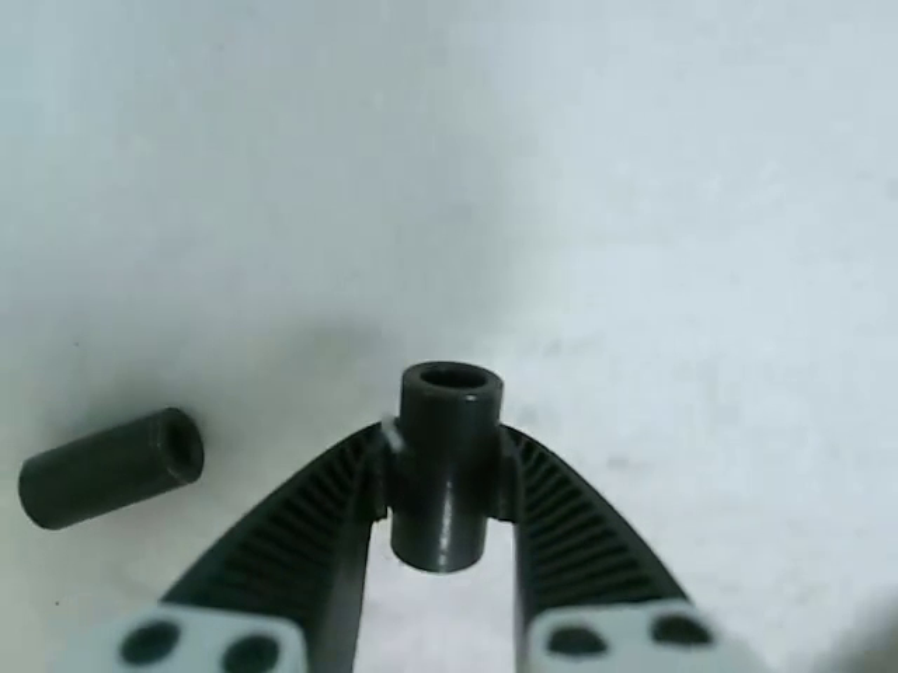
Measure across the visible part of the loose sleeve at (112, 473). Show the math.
Real size ≈ 1.6 cm
Endpoints: (98, 433), (124, 507)
Size in the image = sqrt((124 - 98)^2 + (507 - 433)^2) = 78 px
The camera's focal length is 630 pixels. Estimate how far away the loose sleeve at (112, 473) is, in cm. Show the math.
Distance = focal length * real size / size in the image = 630 * 1.6 / 78 = 12.9 cm
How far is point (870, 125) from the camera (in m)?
0.119
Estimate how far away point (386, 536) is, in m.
0.144
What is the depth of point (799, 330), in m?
0.130
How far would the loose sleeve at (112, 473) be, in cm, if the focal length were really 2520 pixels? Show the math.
Distance = focal length * real size / size in the image = 2520 * 1.6 / 78 = 51.7 cm
